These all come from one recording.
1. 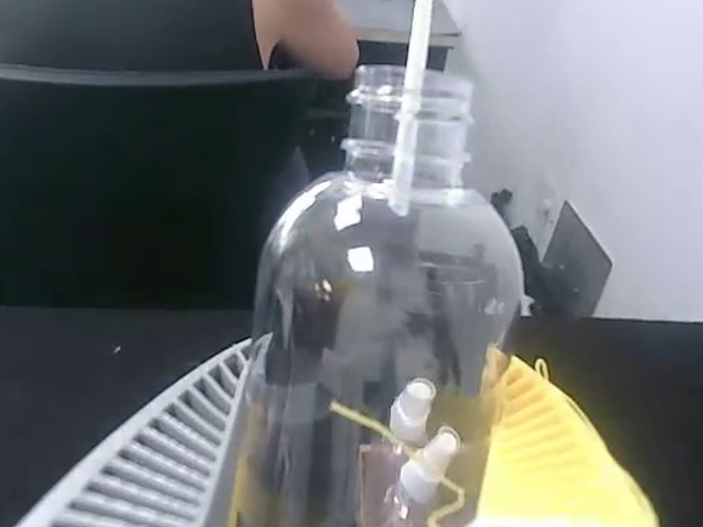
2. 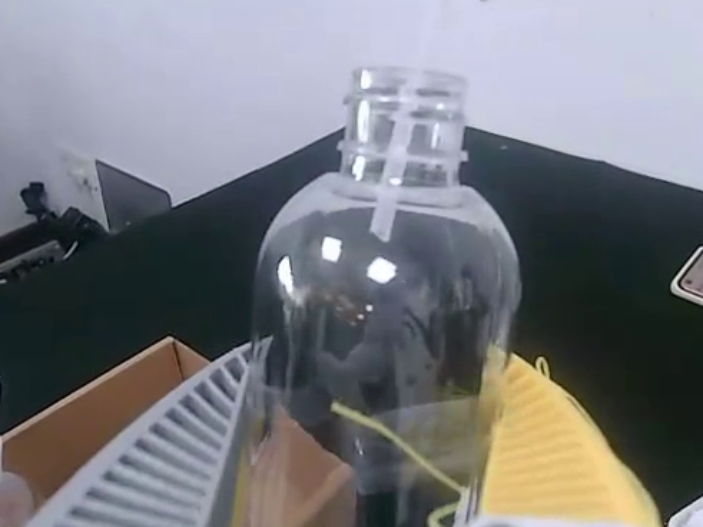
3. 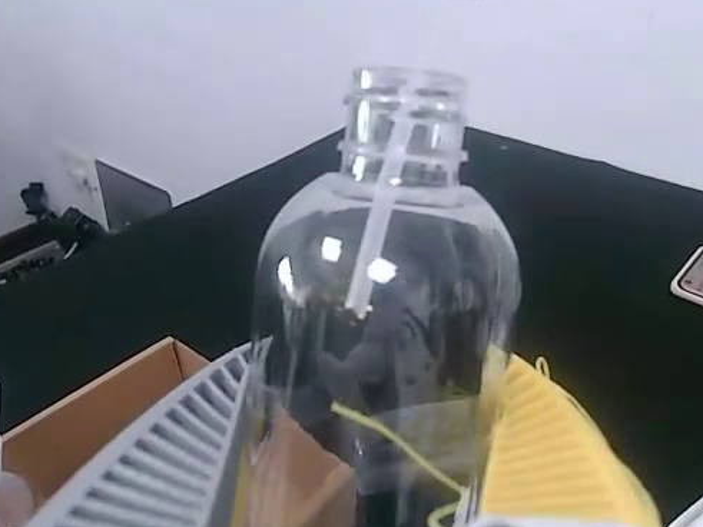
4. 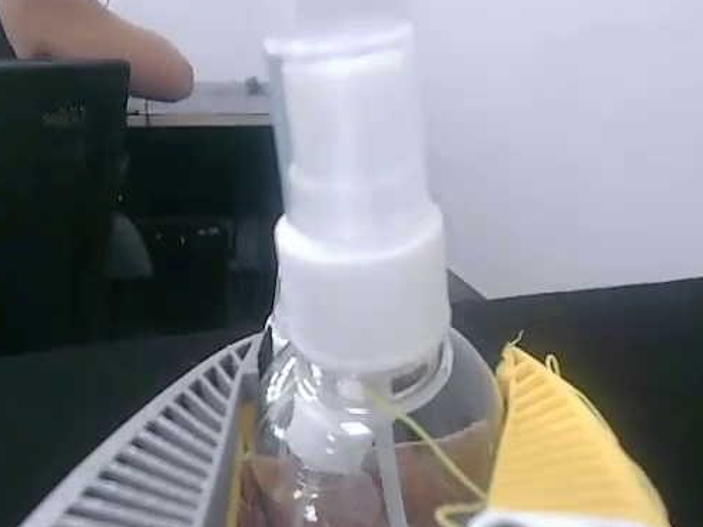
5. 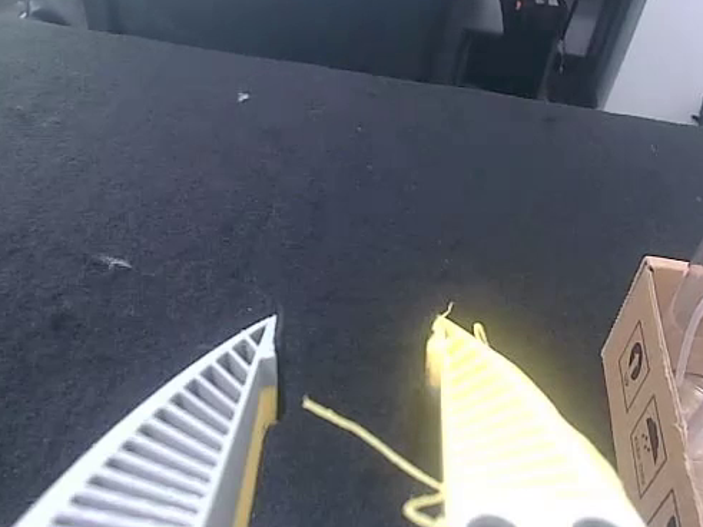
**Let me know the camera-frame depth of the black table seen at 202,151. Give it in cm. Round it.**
33cm

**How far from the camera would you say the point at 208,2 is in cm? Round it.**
60cm

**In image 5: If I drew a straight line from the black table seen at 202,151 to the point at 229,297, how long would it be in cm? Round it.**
11cm

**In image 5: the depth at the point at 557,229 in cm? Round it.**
31cm

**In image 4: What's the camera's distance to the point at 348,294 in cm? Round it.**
9cm

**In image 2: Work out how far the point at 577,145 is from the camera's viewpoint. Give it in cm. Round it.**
70cm

